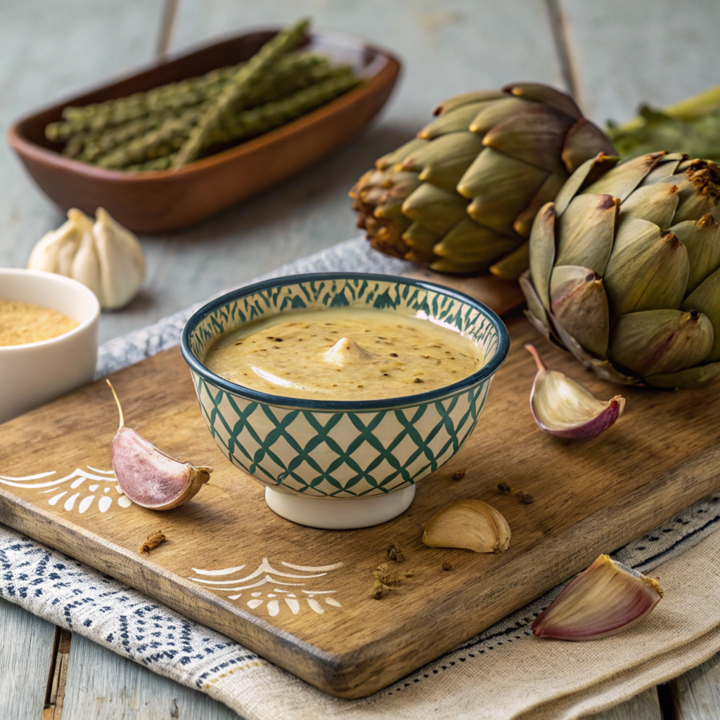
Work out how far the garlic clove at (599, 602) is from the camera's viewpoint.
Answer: 53.1cm.
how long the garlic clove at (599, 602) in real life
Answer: My estimate is 4.5cm.
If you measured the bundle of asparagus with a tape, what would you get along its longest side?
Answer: Around 16.3cm long.
